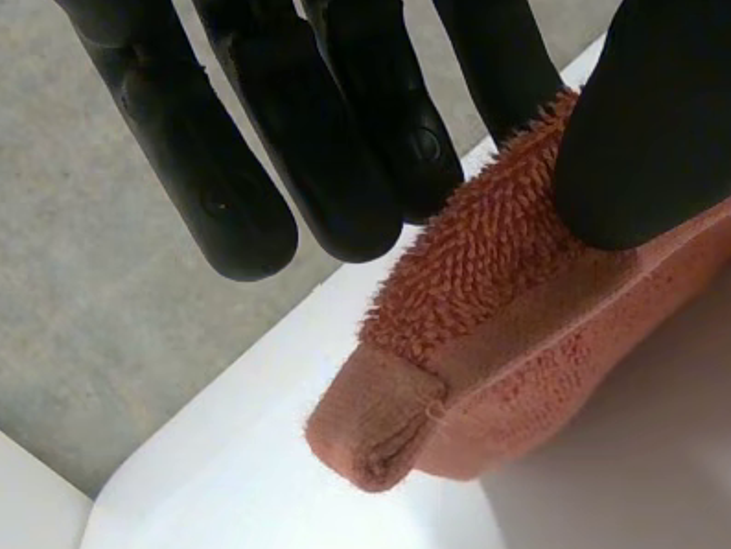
The camera depth at point (236, 363) is 26.8 in.
In the real scene, point (549, 2) and point (477, 544) are separated by 21.9 in, point to point.
In the comparison between point (181, 286) and point (186, 537), the closer to the camera is point (186, 537).
Point (2, 105) appears at a camera distance of 24.1 in.
